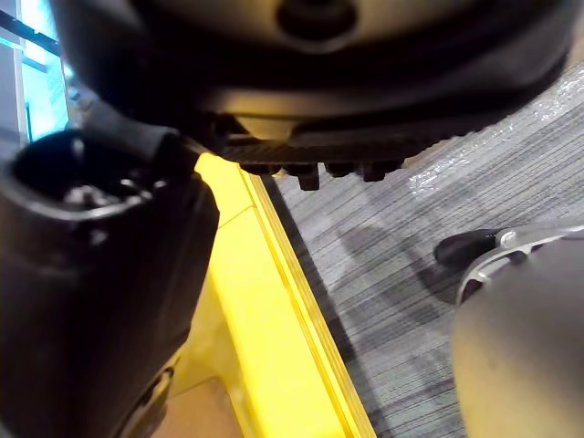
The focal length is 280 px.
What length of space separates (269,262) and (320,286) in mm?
234

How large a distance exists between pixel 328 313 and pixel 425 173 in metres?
0.38

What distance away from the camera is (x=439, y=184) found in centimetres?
58.9

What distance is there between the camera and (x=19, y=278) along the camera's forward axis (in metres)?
0.04

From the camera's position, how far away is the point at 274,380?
0.45m

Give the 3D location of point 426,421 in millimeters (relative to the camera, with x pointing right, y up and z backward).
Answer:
(266, -403, -568)

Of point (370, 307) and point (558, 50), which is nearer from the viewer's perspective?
point (558, 50)

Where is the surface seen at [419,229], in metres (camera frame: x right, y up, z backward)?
(0.263, -0.010, -0.597)

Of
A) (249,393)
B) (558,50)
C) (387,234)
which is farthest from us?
(387,234)

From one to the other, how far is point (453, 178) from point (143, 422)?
64.5 cm

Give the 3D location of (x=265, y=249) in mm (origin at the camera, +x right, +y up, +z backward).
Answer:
(-54, -43, -480)

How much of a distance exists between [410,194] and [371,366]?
38.8 cm

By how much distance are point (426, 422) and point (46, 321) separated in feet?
2.37

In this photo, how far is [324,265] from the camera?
669 millimetres

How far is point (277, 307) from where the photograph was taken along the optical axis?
460mm

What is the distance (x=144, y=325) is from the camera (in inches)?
2.21

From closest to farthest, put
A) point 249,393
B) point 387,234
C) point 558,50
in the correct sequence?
1. point 558,50
2. point 249,393
3. point 387,234

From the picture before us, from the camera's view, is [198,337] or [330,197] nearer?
[198,337]

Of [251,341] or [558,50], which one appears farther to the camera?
[251,341]

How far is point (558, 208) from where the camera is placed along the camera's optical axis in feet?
1.67

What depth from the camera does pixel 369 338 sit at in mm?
620

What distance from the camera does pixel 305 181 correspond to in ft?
0.43

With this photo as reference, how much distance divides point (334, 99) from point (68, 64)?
0.05 m
